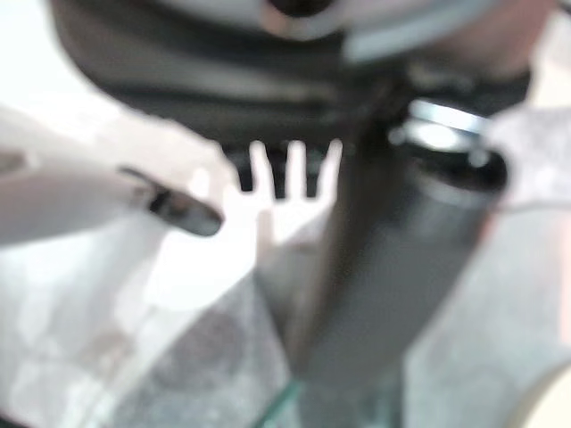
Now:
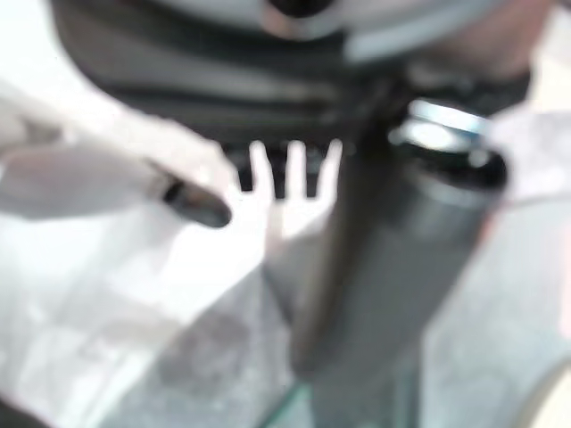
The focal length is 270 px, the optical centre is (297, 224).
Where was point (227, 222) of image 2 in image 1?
[218, 230]
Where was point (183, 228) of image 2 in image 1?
[172, 236]
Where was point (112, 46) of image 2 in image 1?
on the gripper
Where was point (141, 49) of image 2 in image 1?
on the gripper
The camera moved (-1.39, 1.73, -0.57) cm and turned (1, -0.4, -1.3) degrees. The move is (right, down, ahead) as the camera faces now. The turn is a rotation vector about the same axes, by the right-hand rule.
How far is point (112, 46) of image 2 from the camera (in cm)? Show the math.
Same point in image 1: it moves with the camera, so can't triangulate
Depth by eye ≈ 4.0 cm
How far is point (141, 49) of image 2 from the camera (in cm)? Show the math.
Same point in image 1: it moves with the camera, so can't triangulate
Depth by eye ≈ 4.0 cm
